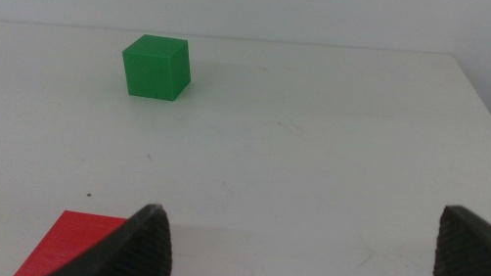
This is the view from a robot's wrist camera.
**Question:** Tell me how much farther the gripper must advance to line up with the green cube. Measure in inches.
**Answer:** About 14.0 inches.

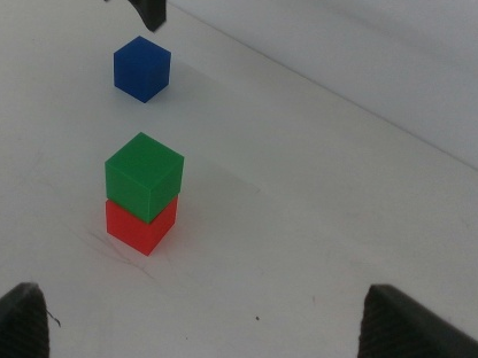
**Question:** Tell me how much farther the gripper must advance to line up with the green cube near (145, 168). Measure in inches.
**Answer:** About 12.6 inches.

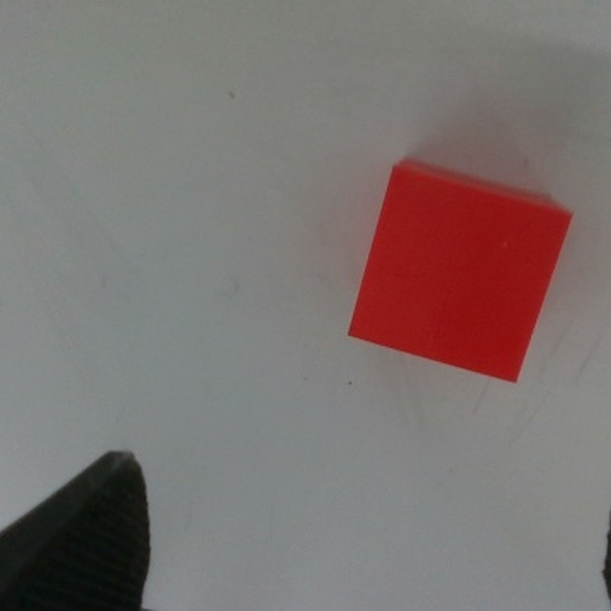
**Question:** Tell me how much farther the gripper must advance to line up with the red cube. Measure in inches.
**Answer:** About 3.8 inches.

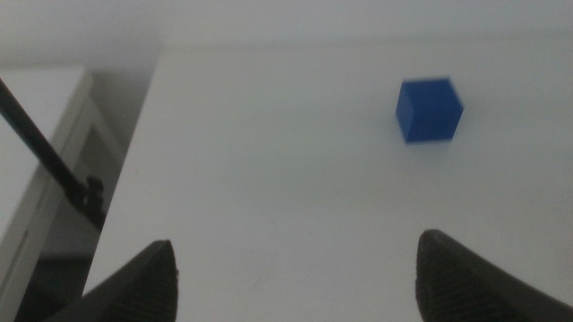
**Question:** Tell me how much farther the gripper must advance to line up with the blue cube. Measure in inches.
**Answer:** About 11.9 inches.

